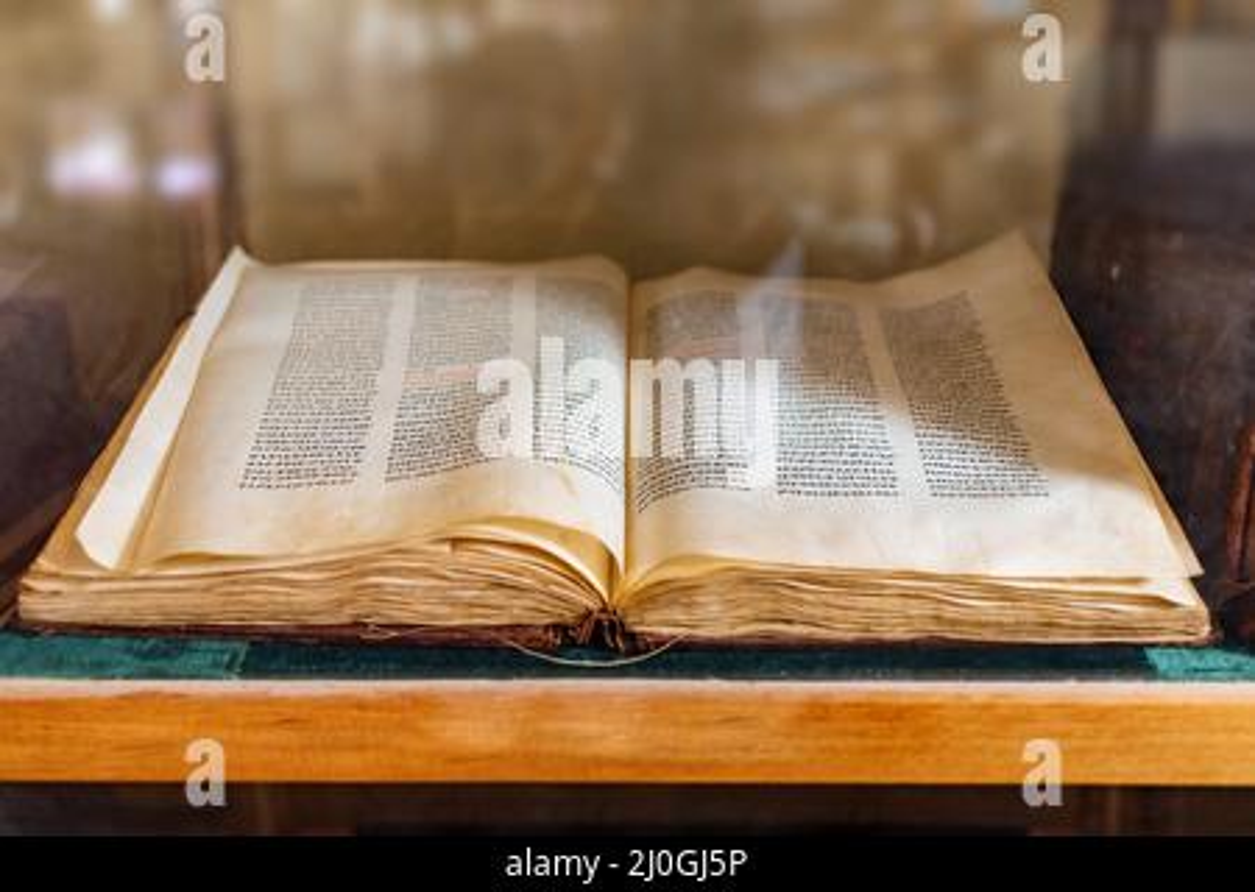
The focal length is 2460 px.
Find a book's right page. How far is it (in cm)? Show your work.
Position in the image: (888, 430)
Opposite edges: (631, 397), (1144, 469)
Span in the image = √((1144 − 631)² + (469 − 397)²) = 518 px
Real span ≈ 30.3 cm
Distance = focal length × real span / span in the image = 2460 × 30.3 / 518 = 143.9 cm
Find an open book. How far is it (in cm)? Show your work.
Position in the image: (623, 464)
Opposite edges: (104, 464), (1142, 464)
Span in the image = 1142 − 104 = 1038 px
Real span ≈ 59.0 cm
Distance = focal length × real span / span in the image = 2460 × 59.0 / 1038 = 139.8 cm
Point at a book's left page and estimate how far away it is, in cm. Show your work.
Position in the image: (391, 416)
Opposite edges: (85, 522), (620, 360)
Span in the image = √((620 − 85)² + (522 − 360)²) = 559 px
Real span ≈ 32.8 cm
Distance = focal length × real span / span in the image = 2460 × 32.8 / 559 = 144.3 cm
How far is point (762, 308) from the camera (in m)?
1.583
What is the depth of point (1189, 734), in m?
1.316
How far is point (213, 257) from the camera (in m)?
1.670
